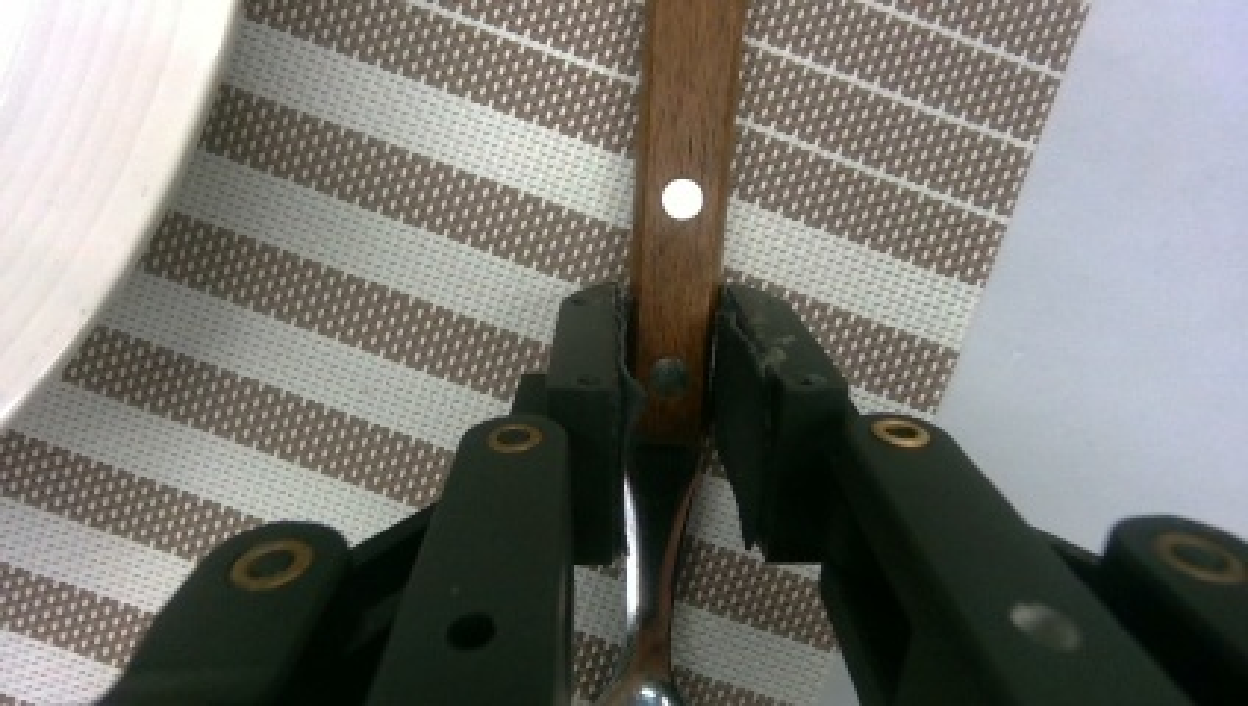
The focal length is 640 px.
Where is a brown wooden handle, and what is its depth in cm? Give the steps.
Location: (690, 63)
Edge pixels: (638, 215), (723, 223)
Apparent size = sqrt((723 - 638)^2 + (223 - 215)^2) = 85 px
Physical size ≈ 1.2 cm
Distance from the camera = focal length * physical size / apparent size = 640 * 1.2 / 85 = 9.0 cm
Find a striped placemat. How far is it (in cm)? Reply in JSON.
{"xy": [404, 198], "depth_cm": 10.8}
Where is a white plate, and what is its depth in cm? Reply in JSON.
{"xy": [110, 66], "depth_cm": 7.5}
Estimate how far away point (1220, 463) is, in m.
0.112
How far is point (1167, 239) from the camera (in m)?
0.110
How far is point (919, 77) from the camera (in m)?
0.108
